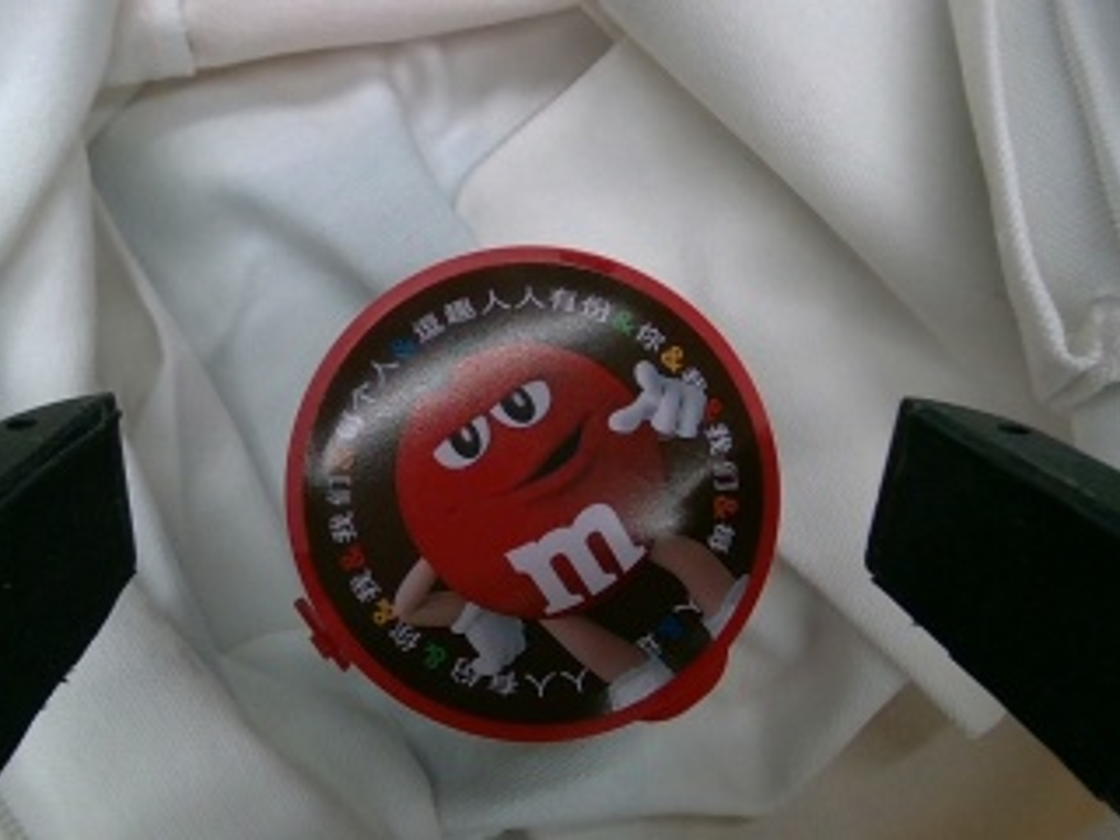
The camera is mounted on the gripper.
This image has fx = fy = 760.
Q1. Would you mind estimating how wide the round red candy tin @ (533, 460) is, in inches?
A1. about 2.5 in

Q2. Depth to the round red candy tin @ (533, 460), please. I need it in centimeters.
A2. about 9.7 cm

